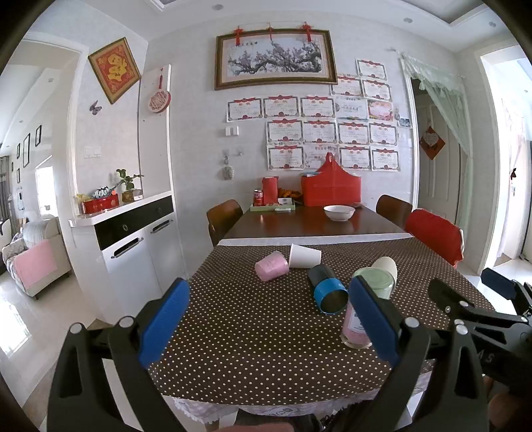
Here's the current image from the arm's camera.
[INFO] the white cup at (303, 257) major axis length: 9 centimeters.
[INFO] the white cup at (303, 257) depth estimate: 56 centimeters.
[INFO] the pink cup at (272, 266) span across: 8 centimeters.
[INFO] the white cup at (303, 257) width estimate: 6 centimeters.
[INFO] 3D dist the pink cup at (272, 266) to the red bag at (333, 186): 100 centimeters.
